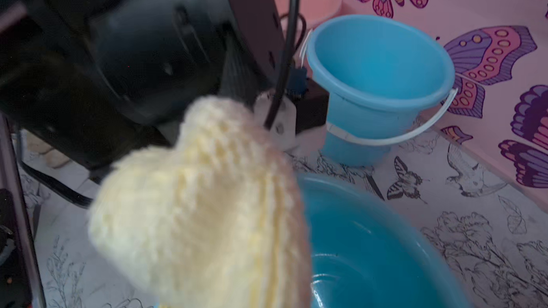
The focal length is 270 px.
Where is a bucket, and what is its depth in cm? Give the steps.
Location: (381, 66)
Edges: (372, 15), (394, 144)
Apparent size = sqrt((394 - 372)^2 + (144 - 15)^2) = 131 px
Real size: about 21.8 cm
Depth = focal length * real size / apparent size = 270 * 21.8 / 131 = 44.9 cm
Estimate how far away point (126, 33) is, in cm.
9.3
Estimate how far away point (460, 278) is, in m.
0.393
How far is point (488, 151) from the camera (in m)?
0.530
